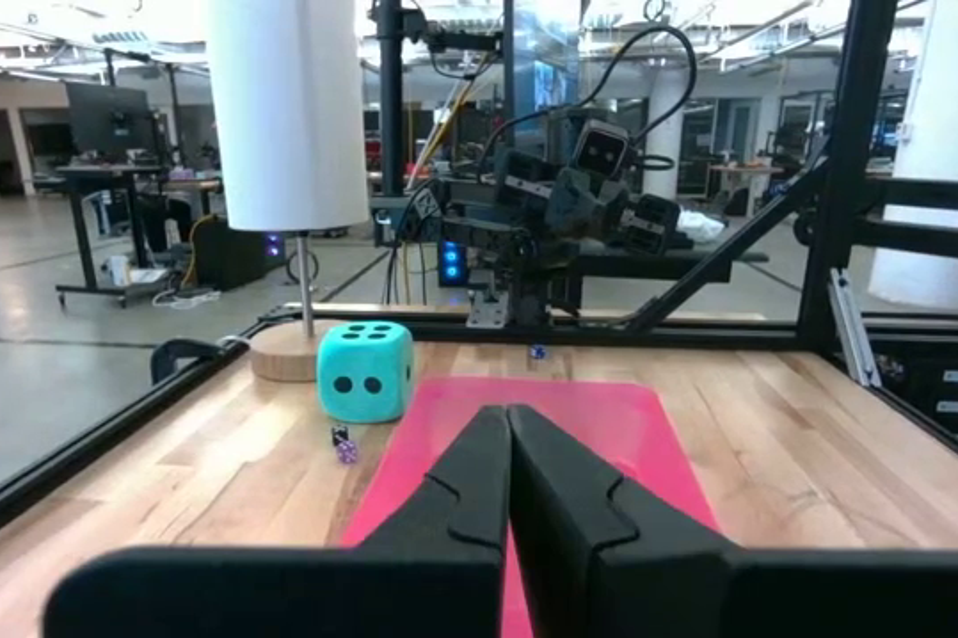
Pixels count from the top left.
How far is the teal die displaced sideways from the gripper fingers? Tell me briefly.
Maybe 93 millimetres to the left.

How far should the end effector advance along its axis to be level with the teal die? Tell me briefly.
Around 388 millimetres to go.

